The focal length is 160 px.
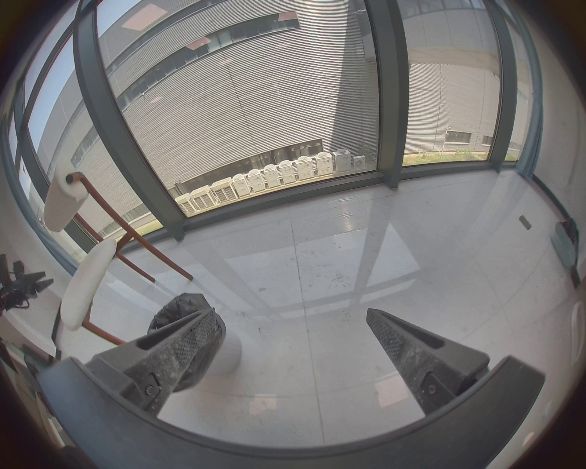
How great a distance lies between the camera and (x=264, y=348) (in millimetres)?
471

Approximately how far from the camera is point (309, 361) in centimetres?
42.2

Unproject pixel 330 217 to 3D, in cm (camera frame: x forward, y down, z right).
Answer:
(82.9, -9.8, 20.0)

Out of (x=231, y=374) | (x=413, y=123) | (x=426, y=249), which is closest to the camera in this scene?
(x=231, y=374)

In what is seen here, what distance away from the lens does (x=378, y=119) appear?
0.730 meters

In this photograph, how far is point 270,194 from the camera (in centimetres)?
99.9

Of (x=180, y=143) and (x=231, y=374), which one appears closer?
(x=231, y=374)

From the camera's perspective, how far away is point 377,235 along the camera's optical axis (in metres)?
0.685

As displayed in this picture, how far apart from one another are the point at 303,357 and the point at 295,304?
18.7 centimetres

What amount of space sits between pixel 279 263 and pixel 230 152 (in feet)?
2.214

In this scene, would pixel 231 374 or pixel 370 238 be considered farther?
pixel 370 238

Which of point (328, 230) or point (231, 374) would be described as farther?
point (328, 230)

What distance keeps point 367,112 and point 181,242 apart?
56.56 inches

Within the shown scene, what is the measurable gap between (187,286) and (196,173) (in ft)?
2.196

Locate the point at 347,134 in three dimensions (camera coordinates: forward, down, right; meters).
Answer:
(0.796, -0.584, 0.311)

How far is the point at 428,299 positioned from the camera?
441mm

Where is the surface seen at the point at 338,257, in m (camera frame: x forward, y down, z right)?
(0.656, 0.093, 0.191)

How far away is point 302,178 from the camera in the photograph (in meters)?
0.973

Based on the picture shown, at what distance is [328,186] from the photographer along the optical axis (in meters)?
0.941

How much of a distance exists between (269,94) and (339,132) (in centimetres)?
43.0

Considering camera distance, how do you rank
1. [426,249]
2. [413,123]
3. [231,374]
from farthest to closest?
[413,123], [426,249], [231,374]

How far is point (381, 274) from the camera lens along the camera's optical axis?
560 mm

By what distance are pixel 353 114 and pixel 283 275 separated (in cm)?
91.5
